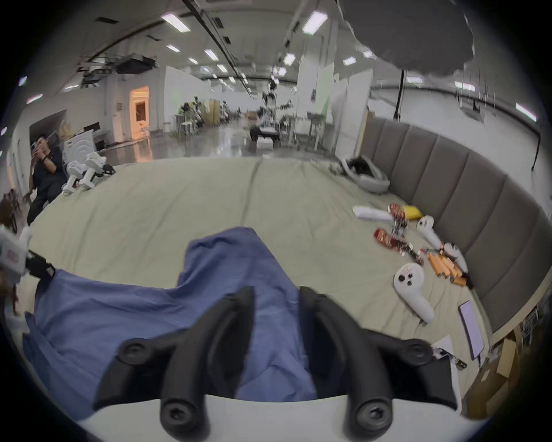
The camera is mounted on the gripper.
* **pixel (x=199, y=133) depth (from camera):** 458 centimetres
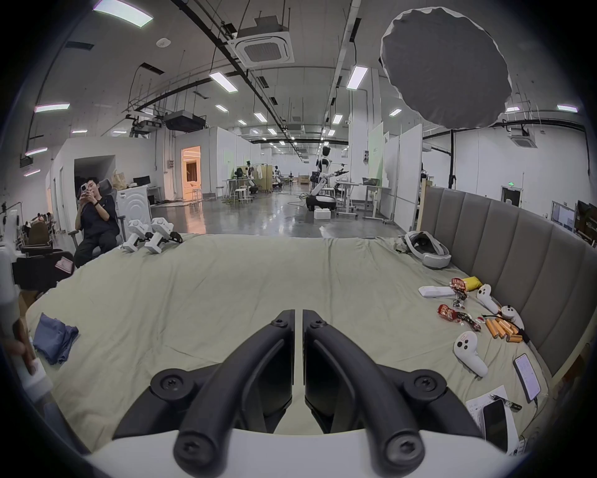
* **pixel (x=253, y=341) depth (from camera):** 7 centimetres
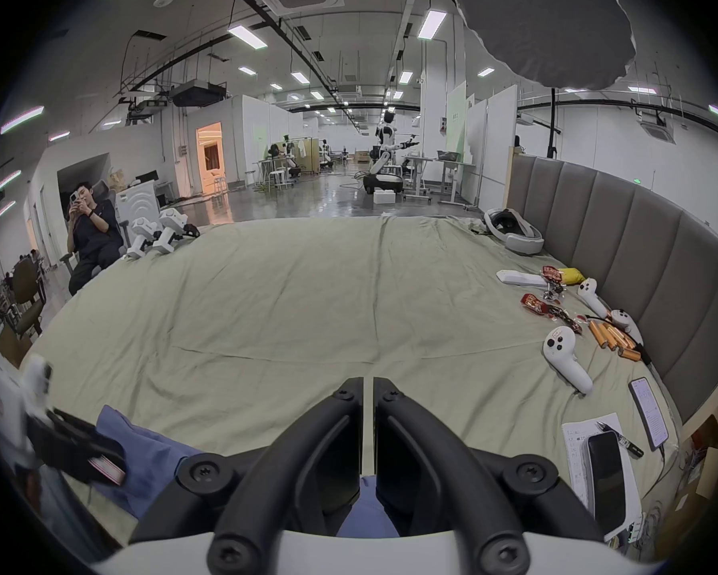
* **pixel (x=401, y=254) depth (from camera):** 63 centimetres
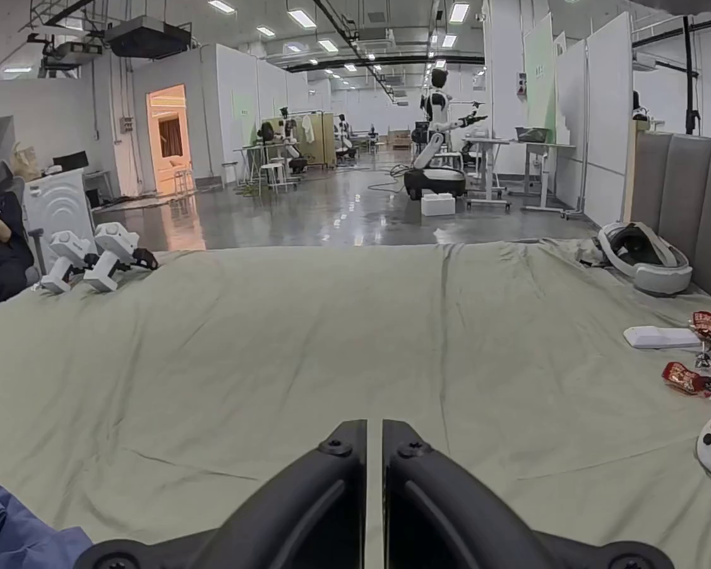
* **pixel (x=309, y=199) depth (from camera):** 477 centimetres
